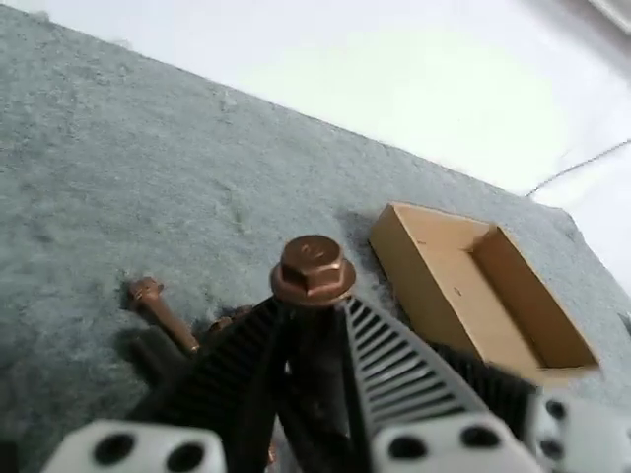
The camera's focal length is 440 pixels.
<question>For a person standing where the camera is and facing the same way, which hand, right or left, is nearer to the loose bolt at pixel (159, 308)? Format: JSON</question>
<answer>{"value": "left"}</answer>
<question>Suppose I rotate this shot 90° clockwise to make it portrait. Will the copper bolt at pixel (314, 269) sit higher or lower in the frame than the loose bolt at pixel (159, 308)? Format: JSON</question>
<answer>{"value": "lower"}</answer>
